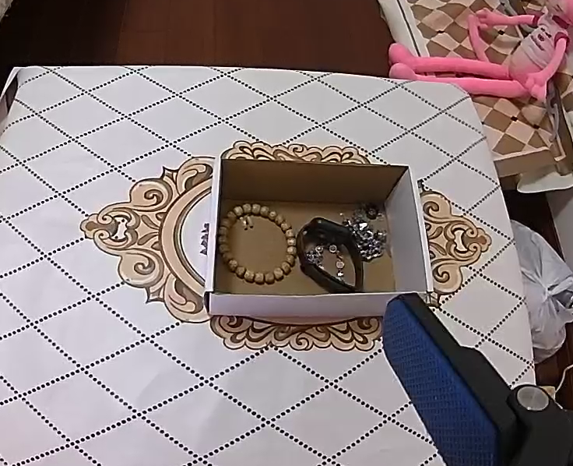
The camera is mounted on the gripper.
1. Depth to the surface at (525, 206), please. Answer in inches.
Looks like 39.1 inches.
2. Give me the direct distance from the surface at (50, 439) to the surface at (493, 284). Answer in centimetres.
Somewhere around 44.3 centimetres.
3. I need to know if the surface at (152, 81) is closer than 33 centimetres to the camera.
no
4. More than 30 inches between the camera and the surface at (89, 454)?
no
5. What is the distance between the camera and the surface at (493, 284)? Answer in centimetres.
Somewhere near 47.0 centimetres.
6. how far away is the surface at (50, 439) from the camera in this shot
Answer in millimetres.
Looks like 346 millimetres.
